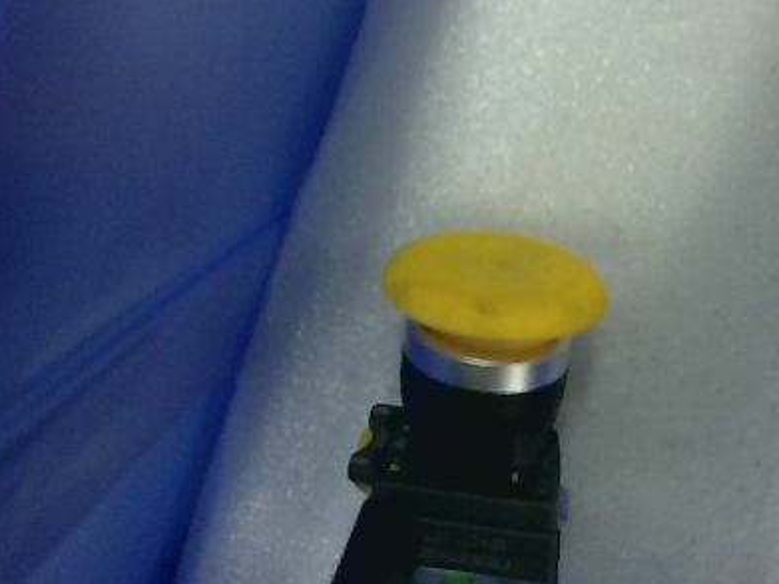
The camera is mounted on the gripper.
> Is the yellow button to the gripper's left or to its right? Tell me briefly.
Left, judging by the image.
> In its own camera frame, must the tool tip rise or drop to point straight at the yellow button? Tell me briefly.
Move the hand up.
